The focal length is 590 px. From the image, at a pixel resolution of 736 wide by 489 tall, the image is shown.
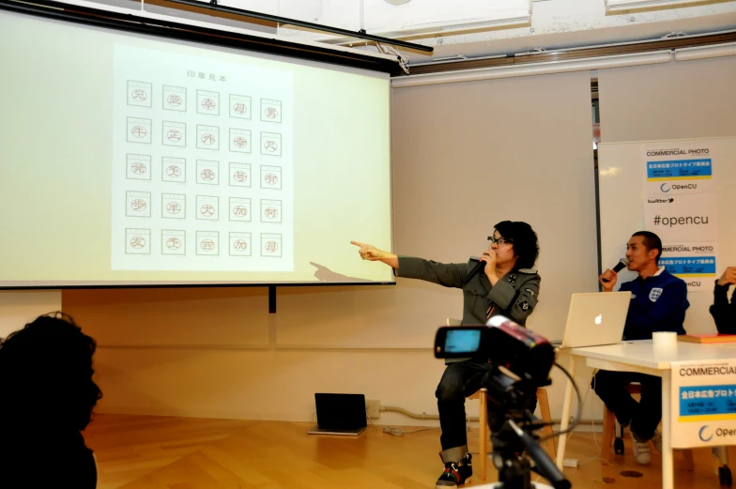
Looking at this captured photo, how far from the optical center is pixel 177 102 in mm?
3006

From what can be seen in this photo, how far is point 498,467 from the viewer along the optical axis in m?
0.97

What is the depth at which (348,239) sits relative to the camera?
344cm

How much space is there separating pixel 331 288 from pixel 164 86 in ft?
5.78

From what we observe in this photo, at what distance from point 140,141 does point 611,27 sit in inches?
113

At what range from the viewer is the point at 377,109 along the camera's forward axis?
11.7 feet

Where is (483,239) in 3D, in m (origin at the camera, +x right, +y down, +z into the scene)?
(0.77, -0.03, 3.96)

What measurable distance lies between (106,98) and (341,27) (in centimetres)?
145

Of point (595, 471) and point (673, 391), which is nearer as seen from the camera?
point (673, 391)

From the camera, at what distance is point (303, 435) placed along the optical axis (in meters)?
3.71

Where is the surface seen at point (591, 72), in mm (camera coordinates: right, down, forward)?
(1469, -1128, 3865)

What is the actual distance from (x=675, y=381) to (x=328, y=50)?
2443 millimetres

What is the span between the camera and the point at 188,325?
4262 millimetres

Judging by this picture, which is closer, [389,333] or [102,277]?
[102,277]

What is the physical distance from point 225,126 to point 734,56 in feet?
10.3

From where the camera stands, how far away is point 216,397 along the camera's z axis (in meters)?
4.22

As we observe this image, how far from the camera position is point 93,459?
1.26 meters

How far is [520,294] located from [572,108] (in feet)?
5.10

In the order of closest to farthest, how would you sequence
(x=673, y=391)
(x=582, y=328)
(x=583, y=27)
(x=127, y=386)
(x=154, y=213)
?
(x=673, y=391)
(x=582, y=328)
(x=154, y=213)
(x=583, y=27)
(x=127, y=386)

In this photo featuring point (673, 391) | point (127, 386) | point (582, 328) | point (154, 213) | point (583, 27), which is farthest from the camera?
point (127, 386)

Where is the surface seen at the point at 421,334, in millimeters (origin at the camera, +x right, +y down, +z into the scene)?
(358, 608, 3971)

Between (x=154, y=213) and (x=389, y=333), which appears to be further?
(x=389, y=333)

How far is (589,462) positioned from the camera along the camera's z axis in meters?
3.09
